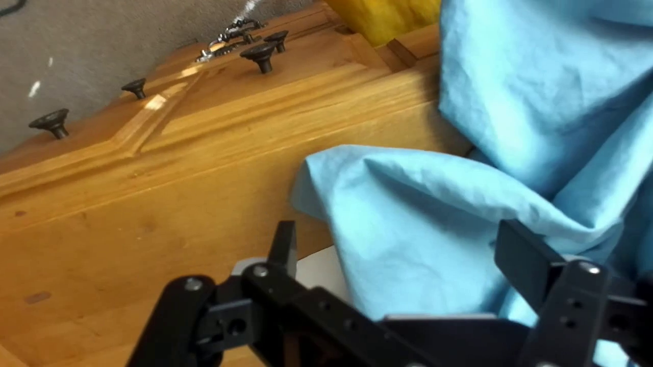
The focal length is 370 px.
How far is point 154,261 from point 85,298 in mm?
66

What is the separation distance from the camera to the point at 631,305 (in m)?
0.111

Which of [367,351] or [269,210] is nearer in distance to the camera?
[367,351]

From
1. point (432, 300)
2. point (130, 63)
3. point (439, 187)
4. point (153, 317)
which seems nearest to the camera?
point (153, 317)

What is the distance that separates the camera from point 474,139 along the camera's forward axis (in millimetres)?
204

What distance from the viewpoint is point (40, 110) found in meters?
0.974

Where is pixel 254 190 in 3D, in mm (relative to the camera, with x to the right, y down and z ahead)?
(-46, 2, 235)

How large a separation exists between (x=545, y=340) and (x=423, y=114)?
152 millimetres

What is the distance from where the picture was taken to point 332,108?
0.705 feet

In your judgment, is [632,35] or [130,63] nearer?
[632,35]

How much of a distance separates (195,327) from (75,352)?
0.959 feet

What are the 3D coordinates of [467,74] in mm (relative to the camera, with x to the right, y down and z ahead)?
(72, -58, 192)

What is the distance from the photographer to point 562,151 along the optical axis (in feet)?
0.726

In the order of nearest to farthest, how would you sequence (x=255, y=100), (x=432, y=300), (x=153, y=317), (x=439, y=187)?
(x=153, y=317) → (x=439, y=187) → (x=432, y=300) → (x=255, y=100)

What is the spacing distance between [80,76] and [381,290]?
1037mm

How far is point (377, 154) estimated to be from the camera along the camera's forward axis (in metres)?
0.187

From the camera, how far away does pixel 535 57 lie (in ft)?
0.645

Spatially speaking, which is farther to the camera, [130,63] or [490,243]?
[130,63]

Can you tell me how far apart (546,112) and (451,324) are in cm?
16.3

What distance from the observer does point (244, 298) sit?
11.1 cm

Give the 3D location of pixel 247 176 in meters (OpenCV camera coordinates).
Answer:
(-0.049, -0.006, 0.229)

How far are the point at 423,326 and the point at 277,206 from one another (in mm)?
160

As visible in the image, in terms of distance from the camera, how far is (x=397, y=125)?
0.213 m
